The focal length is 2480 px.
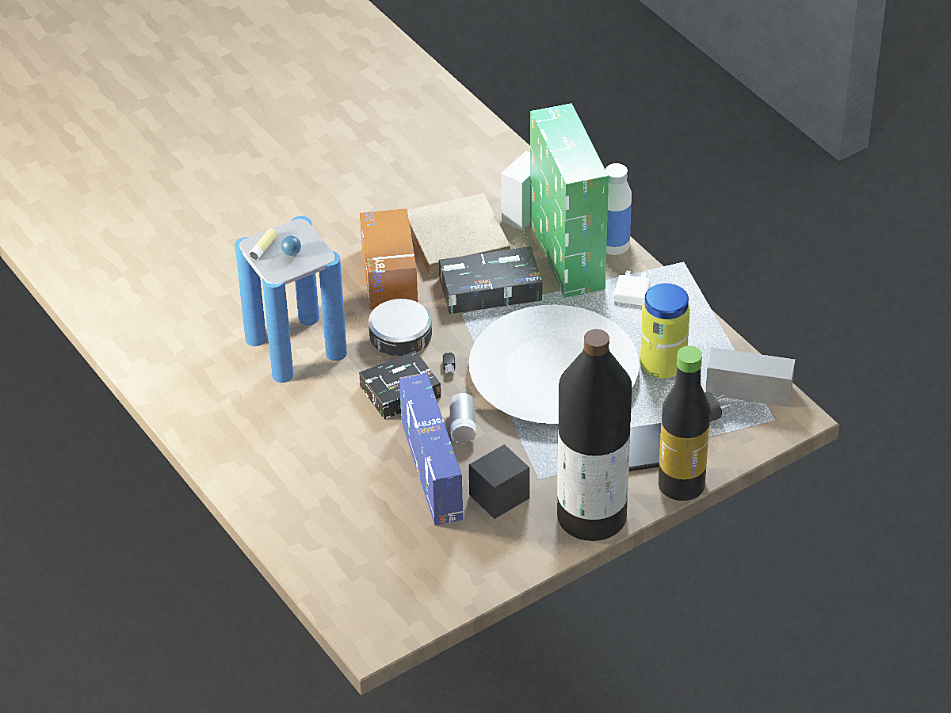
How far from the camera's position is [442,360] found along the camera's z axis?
10.954ft

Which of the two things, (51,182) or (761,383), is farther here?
(51,182)

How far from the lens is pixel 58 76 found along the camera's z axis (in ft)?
12.46

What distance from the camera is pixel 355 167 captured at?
3.63m

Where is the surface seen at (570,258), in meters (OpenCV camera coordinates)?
(0.129, -0.133, 3.375)

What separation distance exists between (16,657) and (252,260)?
1.18 meters

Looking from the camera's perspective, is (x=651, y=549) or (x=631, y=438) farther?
(x=651, y=549)

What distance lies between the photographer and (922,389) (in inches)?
178.05

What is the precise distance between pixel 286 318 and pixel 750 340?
1.57 meters

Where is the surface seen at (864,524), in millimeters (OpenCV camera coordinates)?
(673, 292, 4288)

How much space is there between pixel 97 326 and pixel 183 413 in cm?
21.5

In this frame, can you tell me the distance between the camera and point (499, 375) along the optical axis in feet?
10.85

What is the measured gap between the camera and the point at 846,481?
436.2 cm

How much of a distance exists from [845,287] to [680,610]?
873 mm

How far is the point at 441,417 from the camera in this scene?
3.15m

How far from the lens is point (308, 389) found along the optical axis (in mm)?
3304

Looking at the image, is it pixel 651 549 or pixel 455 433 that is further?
pixel 651 549
